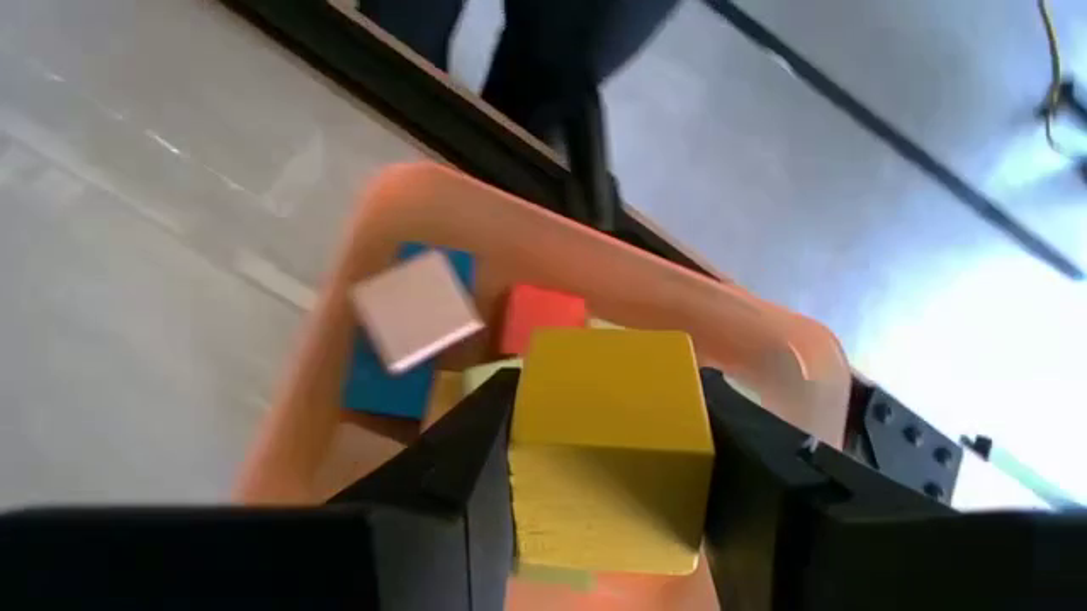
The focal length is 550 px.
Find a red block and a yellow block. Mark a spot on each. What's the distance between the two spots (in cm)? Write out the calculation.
Red block: at (540, 308), depth ≈ 20.8 cm
Yellow block: at (608, 431), depth ≈ 8.6 cm
Difference in the image plane ≈ 2.1 cm
Depth difference = 20.8 − 8.6 = 12.2 cm
Straight-line distance = √(difference in the image plane² + depth difference²) = √(2.1² + 12.2²) = 12.4 cm
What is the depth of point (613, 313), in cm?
22.6
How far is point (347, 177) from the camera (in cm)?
24.5
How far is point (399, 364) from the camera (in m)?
0.177
